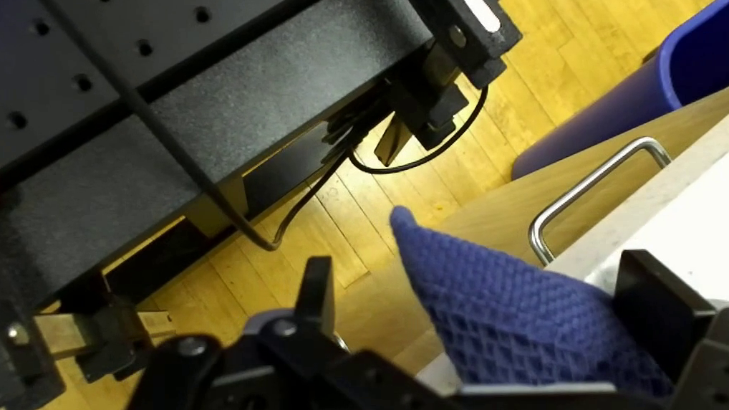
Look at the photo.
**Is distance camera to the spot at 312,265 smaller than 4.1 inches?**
Nope

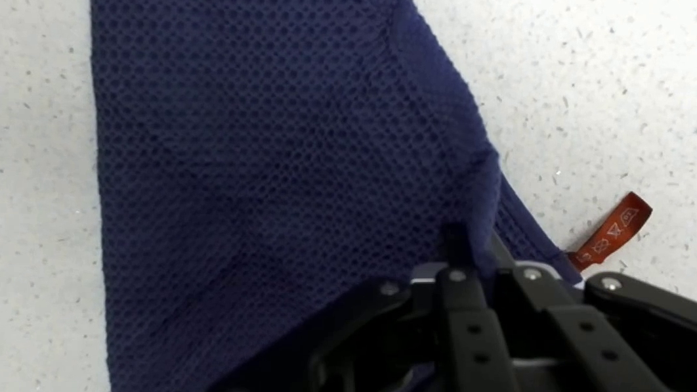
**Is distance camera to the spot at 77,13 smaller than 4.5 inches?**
Nope

